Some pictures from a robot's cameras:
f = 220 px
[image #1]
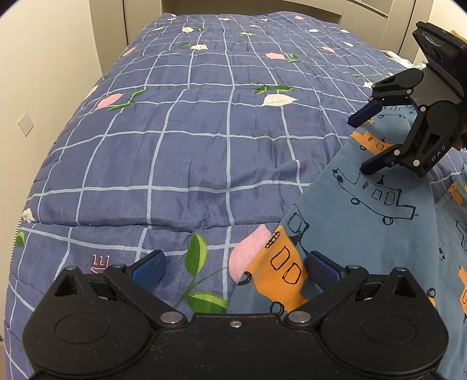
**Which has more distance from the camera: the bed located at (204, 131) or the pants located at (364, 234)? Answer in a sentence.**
Between the pants located at (364, 234) and the bed located at (204, 131), the more distant from the lens is the bed.

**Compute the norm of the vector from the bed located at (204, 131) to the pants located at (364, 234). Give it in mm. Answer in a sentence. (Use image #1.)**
A string stretched from the bed located at (204, 131) to the pants located at (364, 234) would measure 180 mm.

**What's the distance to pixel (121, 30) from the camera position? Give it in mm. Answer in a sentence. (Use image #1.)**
The range from the camera to pixel (121, 30) is 1024 mm.

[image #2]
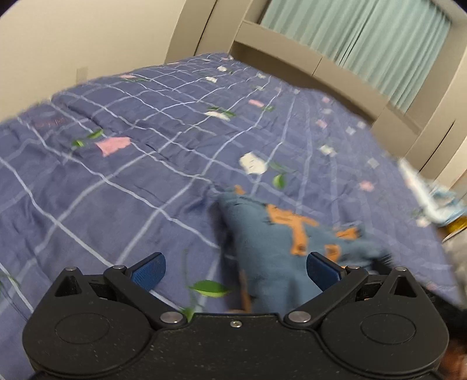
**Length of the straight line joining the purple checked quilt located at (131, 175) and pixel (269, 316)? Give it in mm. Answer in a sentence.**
The Euclidean distance from the purple checked quilt located at (131, 175) to pixel (269, 316) measures 196 mm.

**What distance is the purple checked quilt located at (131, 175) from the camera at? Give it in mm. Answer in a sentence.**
The purple checked quilt located at (131, 175) sits 205 mm from the camera.

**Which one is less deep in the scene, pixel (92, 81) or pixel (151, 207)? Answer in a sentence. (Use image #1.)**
Of pixel (92, 81) and pixel (151, 207), the camera is closer to pixel (151, 207).

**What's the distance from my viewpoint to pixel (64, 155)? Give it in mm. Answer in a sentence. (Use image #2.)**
Measured from the camera, pixel (64, 155) is 183 mm away.

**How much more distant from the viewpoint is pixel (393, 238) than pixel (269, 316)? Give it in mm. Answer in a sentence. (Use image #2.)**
With pixel (269, 316) set to zero depth, pixel (393, 238) sits at 248 mm.

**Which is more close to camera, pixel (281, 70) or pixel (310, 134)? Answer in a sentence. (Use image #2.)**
Of the two, pixel (281, 70) and pixel (310, 134), the one nearest the camera is pixel (310, 134).

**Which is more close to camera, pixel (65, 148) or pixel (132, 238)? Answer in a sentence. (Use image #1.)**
From the camera's viewpoint, the closer of pixel (65, 148) and pixel (132, 238) is pixel (132, 238).

